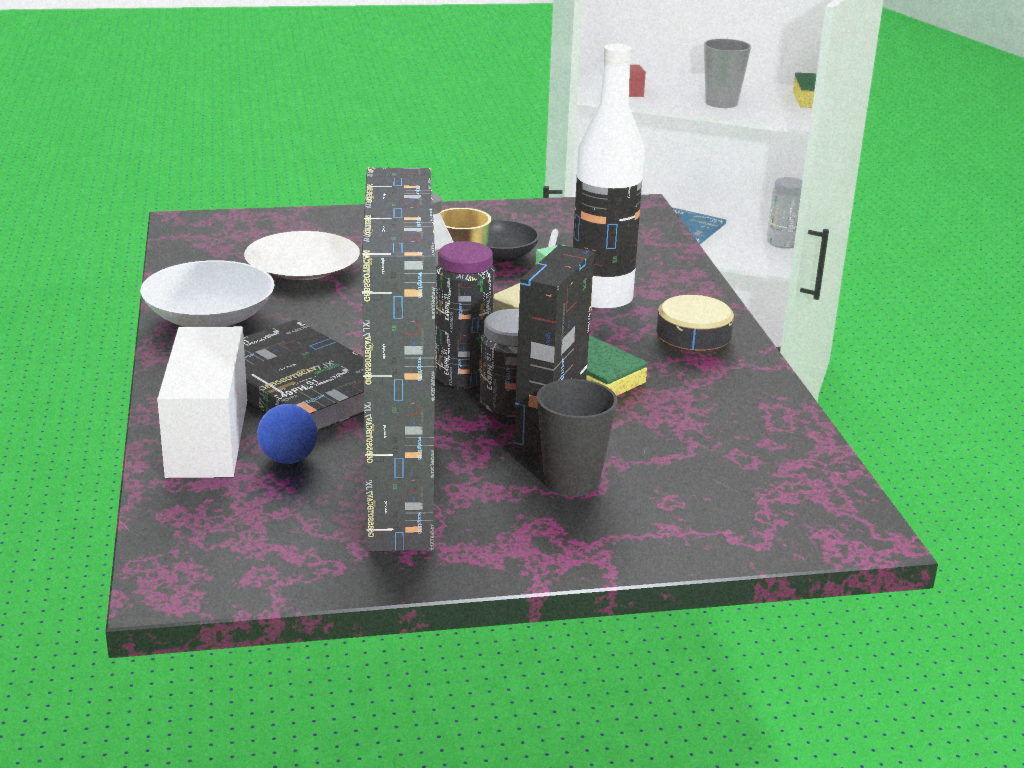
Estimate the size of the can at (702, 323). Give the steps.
Actual span ~ 8.3 cm
Opposite edges: (657, 323), (732, 323)
Span in the image = 732 - 657 = 75 px
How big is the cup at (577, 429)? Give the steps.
Actual span ~ 10.9 cm
Opposite edges: (577, 379), (577, 495)
Span in the image = 495 - 379 = 116 px
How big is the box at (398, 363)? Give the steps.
Actual span ~ 33.9 cm
Opposite edges: (398, 168), (398, 550)
Span in the image = 550 - 168 = 382 px
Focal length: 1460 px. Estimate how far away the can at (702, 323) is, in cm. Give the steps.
Distance = focal length * actual span / span in the image = 1460 * 8.3 / 75 = 161.6 cm
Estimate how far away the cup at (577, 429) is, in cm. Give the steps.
Distance = focal length * actual span / span in the image = 1460 * 10.9 / 116 = 137.2 cm
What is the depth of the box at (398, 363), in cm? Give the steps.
Distance = focal length * actual span / span in the image = 1460 * 33.9 / 382 = 129.6 cm
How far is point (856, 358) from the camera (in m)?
3.23
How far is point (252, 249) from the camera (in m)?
1.81
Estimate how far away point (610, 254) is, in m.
1.70
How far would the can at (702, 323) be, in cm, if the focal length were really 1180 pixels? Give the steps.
Distance = focal length * actual span / span in the image = 1180 * 8.3 / 75 = 130.6 cm
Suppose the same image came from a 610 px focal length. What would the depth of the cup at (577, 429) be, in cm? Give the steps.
Distance = focal length * actual span / span in the image = 610 * 10.9 / 116 = 57.3 cm
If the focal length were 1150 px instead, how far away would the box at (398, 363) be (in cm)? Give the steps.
Distance = focal length * actual span / span in the image = 1150 * 33.9 / 382 = 102.1 cm
